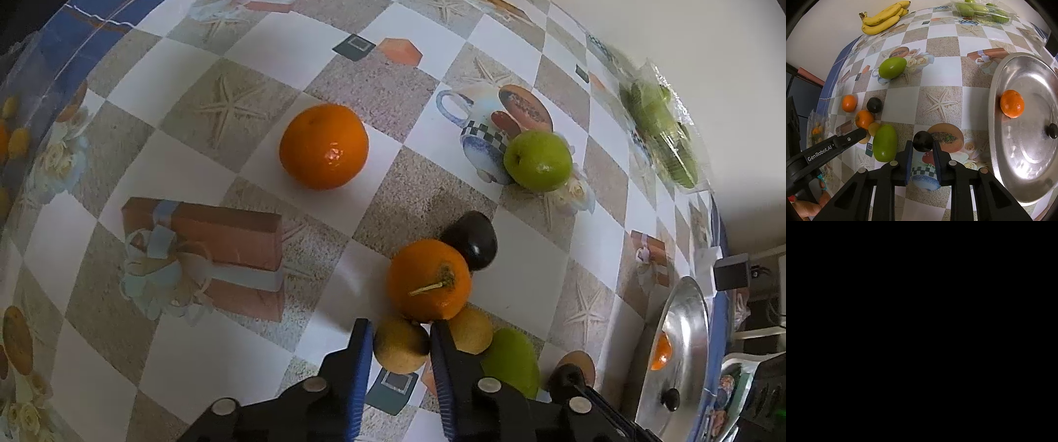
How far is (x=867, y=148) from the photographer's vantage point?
0.559 ft

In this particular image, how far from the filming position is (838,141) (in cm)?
8.7

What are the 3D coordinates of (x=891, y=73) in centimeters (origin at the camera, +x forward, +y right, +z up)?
(16.1, -5.2, 7.4)

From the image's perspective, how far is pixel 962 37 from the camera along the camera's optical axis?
0.152 m

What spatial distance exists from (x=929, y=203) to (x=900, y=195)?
1.91 inches

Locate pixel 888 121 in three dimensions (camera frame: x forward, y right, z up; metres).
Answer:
(0.168, -0.056, -0.008)

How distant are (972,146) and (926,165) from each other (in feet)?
0.213

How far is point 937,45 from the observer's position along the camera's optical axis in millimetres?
168

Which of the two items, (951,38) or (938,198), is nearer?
(938,198)

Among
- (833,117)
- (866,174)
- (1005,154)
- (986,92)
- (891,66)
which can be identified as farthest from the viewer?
(833,117)

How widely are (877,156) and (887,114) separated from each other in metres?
0.074

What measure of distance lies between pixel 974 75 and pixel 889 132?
150 millimetres

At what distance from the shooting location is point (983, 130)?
0.117m

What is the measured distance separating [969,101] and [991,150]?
0.239ft

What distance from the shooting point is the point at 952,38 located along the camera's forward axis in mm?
159

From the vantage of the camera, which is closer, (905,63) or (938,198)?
(938,198)

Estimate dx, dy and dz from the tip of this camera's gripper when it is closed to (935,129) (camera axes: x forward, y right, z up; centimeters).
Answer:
(0.9, 1.8, 1.9)

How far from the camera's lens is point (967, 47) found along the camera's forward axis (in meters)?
0.146

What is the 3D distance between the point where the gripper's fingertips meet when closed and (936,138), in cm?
2.2

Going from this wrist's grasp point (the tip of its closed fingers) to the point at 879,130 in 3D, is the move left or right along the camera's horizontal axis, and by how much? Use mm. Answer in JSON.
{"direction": "left", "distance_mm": 60}

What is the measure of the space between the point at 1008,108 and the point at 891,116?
0.555 feet

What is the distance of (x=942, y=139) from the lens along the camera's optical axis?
0.436 ft

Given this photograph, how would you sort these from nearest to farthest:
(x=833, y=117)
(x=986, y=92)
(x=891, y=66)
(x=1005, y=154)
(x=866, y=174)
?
1. (x=866, y=174)
2. (x=1005, y=154)
3. (x=986, y=92)
4. (x=891, y=66)
5. (x=833, y=117)

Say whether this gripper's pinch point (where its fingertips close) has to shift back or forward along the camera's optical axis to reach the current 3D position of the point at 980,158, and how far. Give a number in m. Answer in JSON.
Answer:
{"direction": "back", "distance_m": 0.019}

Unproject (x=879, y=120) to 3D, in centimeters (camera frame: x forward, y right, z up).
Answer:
(17.4, -7.4, -0.6)

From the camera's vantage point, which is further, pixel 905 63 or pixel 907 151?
pixel 905 63

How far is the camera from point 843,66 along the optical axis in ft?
1.008
